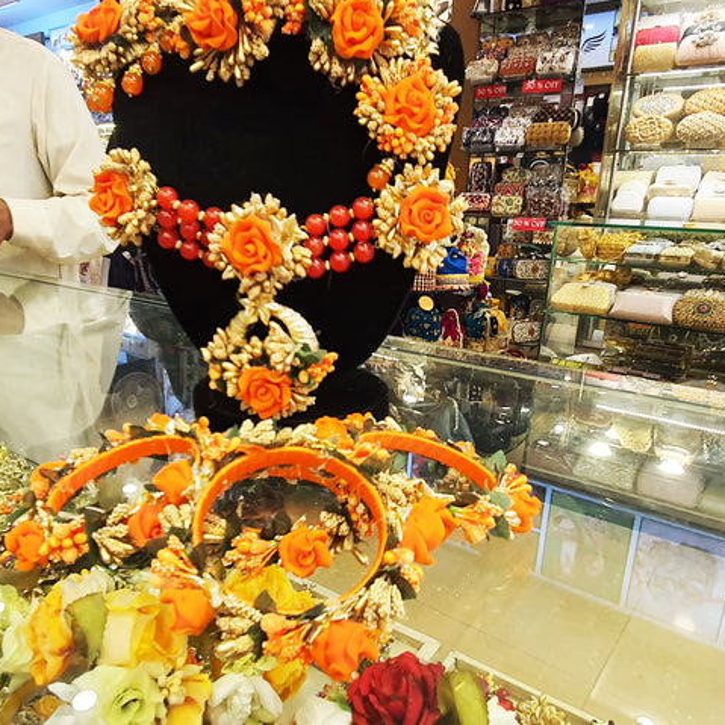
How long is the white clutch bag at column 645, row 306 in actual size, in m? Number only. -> 0.18
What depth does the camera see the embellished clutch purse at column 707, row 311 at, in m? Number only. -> 2.12
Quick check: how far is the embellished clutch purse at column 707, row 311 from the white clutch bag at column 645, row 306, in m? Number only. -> 0.17
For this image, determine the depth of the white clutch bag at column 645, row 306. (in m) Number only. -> 2.22
